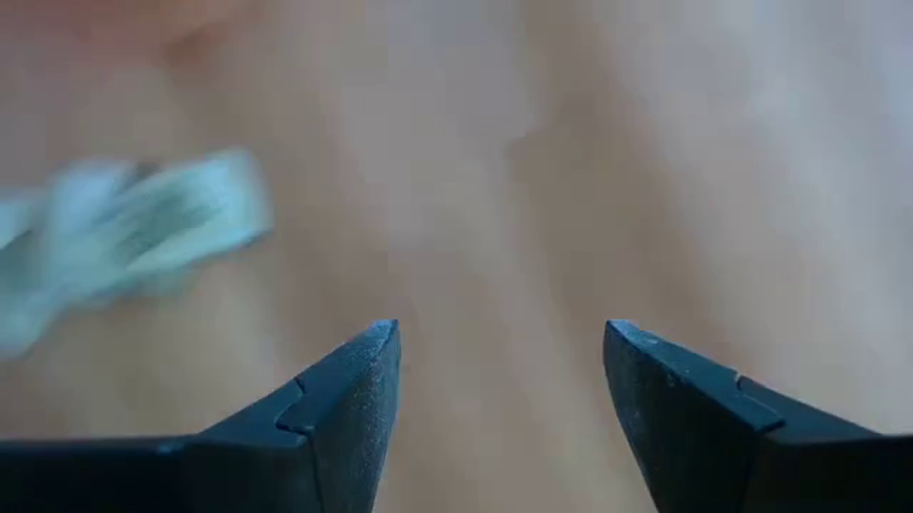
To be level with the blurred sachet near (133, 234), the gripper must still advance 5.8cm.
